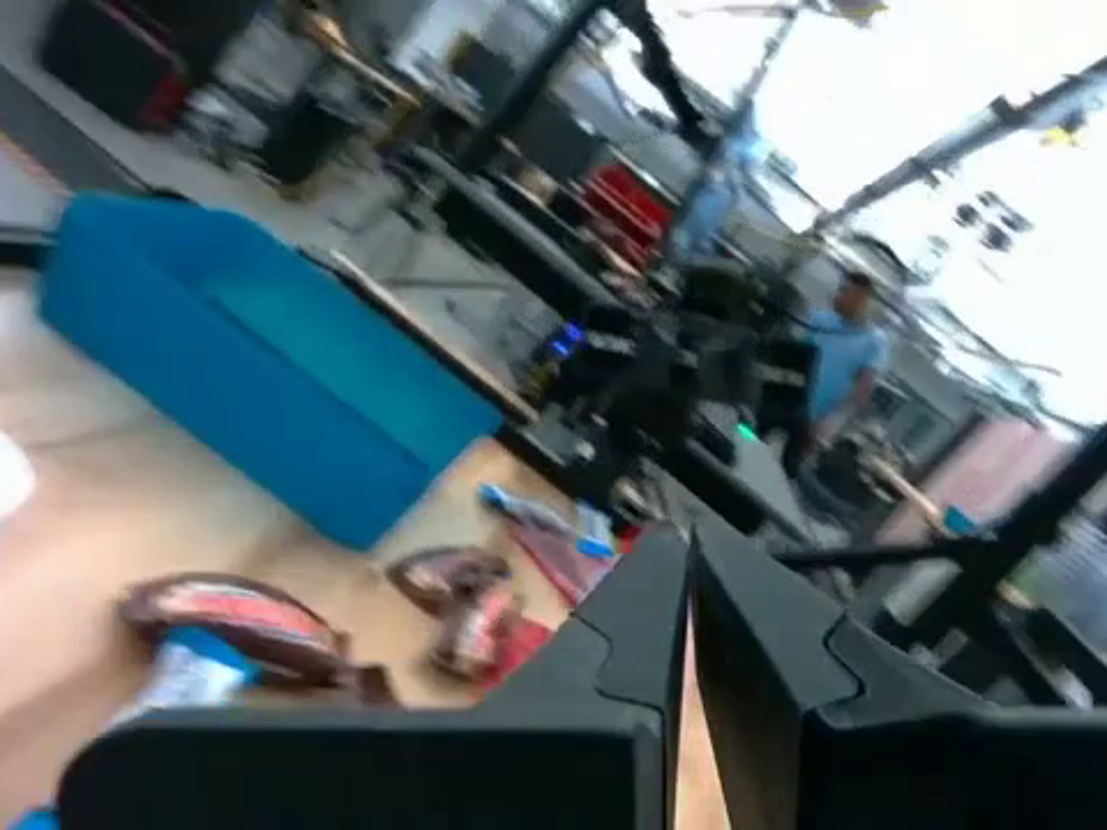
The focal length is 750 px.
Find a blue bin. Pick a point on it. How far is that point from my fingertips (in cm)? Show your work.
Where the fingertips would meet: pixel (689, 552), depth ≈ 11.0 cm
Blue bin: pixel (222, 323), depth ≈ 39.7 cm
Ahead = object depth - fingertip depth = 39.7 - 11.0 = 28.7 cm
Right of the fingertips ≈ -22.2 cm
Down from the fingertips ≈ -7.1 cm
Straight-line distance = √(ahead² + right² + down²) = √(28.7² + (-22.2)² + (-7.1)²) = 37.0 cm
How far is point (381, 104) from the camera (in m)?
4.375
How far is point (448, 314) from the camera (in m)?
4.113
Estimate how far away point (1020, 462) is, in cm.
392.4
